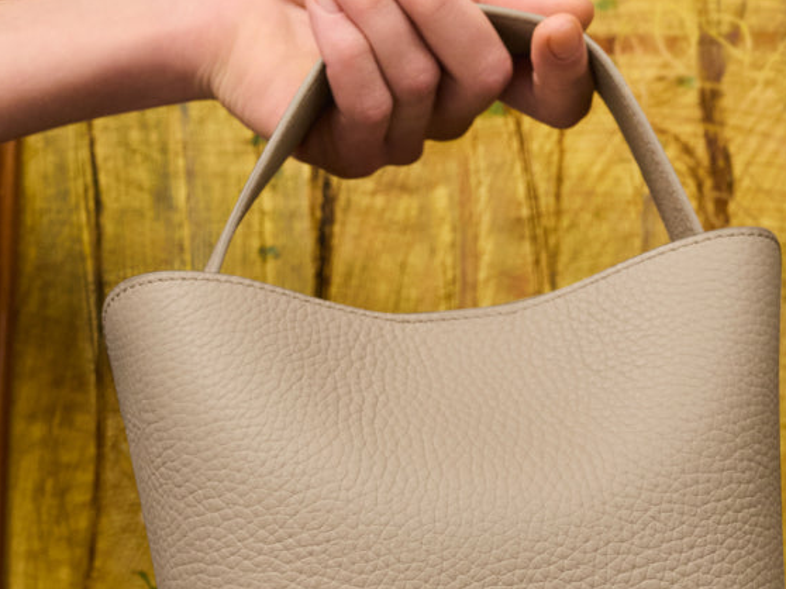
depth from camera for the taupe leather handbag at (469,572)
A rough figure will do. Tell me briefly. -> Somewhere near 400 mm.
